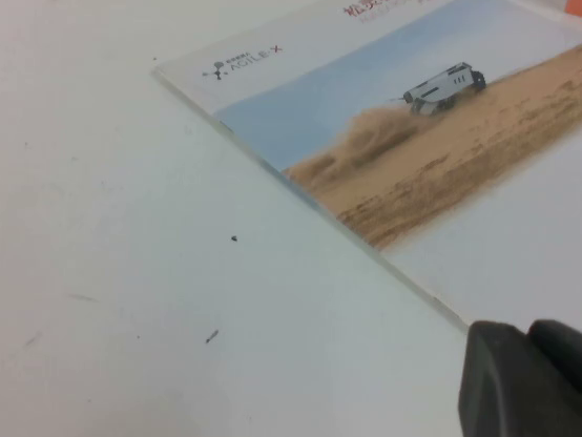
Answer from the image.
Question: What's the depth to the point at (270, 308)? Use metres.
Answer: 0.248

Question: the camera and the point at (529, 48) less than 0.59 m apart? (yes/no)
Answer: yes

